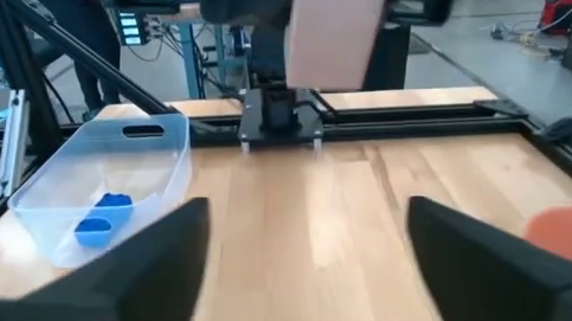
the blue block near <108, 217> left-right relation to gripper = left
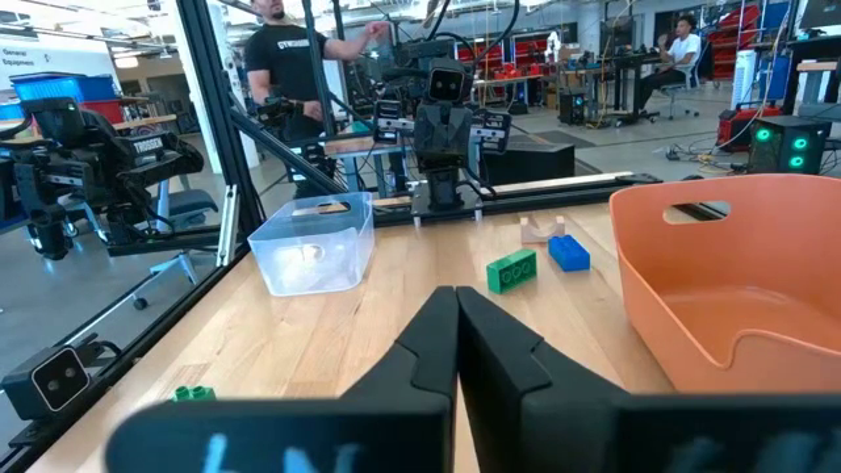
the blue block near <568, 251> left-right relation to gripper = right
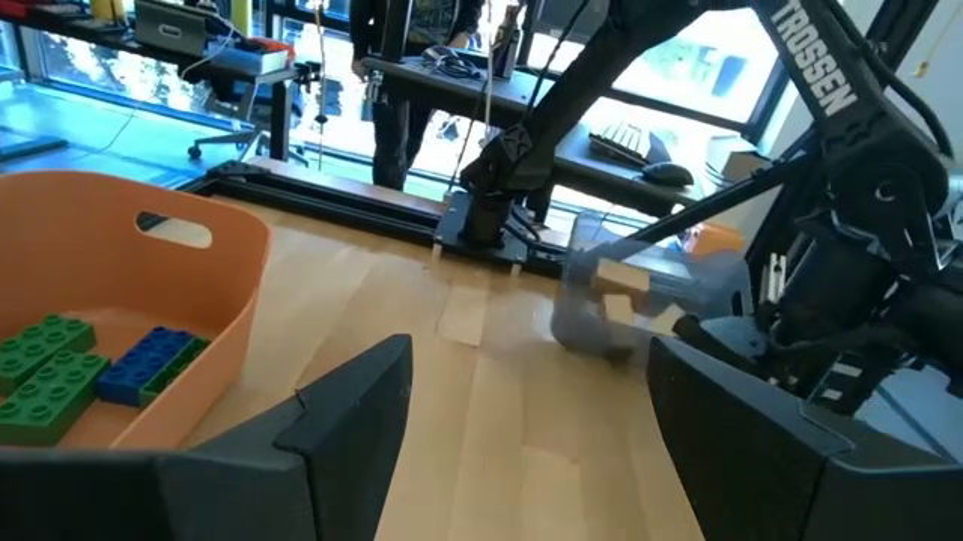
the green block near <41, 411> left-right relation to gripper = left
